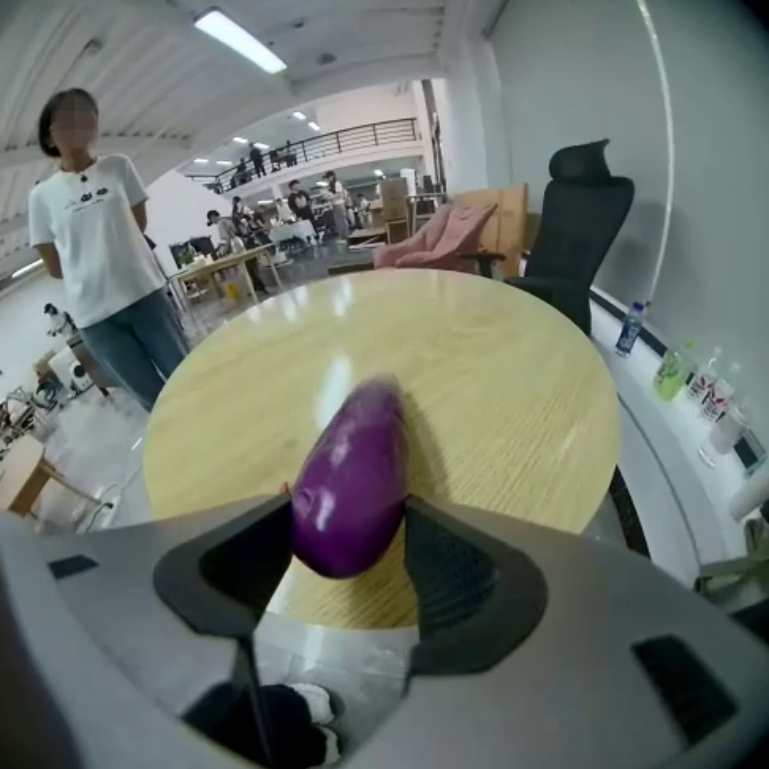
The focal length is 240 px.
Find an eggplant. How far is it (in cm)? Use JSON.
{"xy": [348, 492], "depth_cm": 8.5}
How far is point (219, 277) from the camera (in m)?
3.67
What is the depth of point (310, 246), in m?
4.20
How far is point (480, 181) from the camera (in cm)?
176.0
